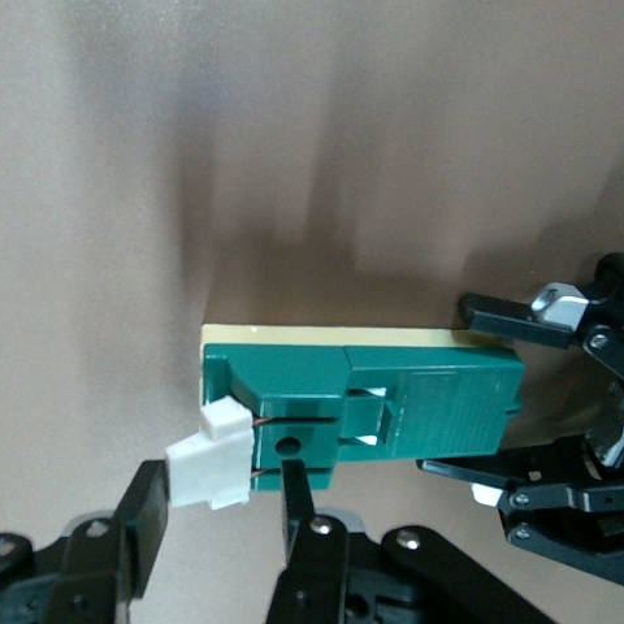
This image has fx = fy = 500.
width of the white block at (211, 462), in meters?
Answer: Approximately 0.026 m.
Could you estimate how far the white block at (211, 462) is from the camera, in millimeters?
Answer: Approximately 153 mm.
